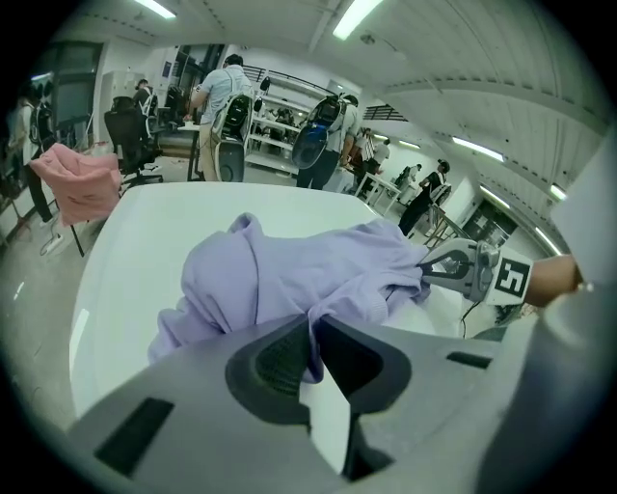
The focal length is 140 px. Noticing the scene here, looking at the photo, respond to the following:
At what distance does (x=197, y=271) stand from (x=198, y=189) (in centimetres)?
29.2

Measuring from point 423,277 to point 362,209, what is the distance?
378mm

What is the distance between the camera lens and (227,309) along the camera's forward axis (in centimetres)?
8.7

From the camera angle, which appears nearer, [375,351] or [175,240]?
[375,351]

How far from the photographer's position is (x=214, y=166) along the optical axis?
104.8cm

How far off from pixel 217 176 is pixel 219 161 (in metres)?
0.126

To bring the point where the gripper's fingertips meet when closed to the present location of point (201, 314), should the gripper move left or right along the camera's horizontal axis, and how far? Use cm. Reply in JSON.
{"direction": "left", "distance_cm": 8.8}

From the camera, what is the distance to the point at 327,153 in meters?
1.498

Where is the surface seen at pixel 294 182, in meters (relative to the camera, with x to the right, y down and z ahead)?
(-0.342, -1.264, 2.874)

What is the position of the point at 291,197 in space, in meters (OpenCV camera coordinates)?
(-0.054, -0.129, 0.391)

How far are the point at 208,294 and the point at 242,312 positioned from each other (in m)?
0.027

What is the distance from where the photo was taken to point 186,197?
240mm

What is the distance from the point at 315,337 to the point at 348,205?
1.608ft

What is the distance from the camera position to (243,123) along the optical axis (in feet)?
3.297

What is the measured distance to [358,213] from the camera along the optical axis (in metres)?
0.492

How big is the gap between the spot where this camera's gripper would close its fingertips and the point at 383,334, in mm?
57

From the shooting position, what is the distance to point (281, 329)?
6.8cm

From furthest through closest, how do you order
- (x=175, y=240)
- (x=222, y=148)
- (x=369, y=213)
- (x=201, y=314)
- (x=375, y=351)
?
1. (x=222, y=148)
2. (x=369, y=213)
3. (x=175, y=240)
4. (x=201, y=314)
5. (x=375, y=351)

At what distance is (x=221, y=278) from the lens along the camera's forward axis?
0.308 ft

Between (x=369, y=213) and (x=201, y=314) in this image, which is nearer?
(x=201, y=314)

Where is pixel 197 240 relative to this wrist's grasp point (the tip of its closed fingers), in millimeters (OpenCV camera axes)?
(-175, -58, 72)

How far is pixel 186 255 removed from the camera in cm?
15.9

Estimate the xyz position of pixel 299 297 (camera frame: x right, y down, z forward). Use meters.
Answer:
(-0.009, 0.042, 0.110)

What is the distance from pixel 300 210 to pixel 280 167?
2998 mm

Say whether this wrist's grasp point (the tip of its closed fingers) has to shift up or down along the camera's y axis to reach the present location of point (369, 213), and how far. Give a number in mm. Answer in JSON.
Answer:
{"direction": "up", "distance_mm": 172}

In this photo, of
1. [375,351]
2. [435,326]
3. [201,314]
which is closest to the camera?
[375,351]

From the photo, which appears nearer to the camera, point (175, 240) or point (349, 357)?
point (349, 357)
